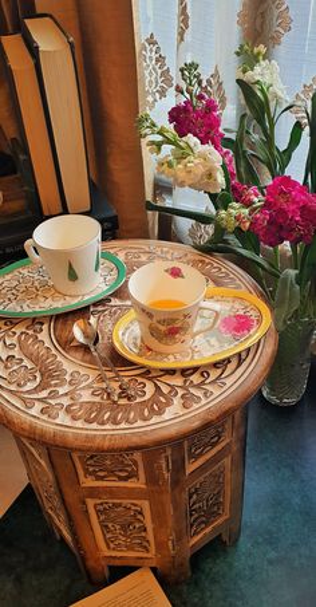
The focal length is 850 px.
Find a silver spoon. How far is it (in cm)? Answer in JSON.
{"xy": [91, 341], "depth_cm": 105.8}
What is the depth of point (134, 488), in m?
1.059
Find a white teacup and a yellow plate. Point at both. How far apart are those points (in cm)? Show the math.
White teacup: pixel (169, 304), depth ≈ 105.6 cm
Yellow plate: pixel (208, 343), depth ≈ 105.0 cm
Gap across the image ≈ 6.8 cm
Depth gap = 105.6 - 105.0 = 0.6 cm
Distance = sqrt(gap across the image^2 + depth gap^2) = sqrt(6.8^2 + 0.6^2) = 6.8 cm
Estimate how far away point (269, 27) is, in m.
1.188
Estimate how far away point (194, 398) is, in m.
0.986
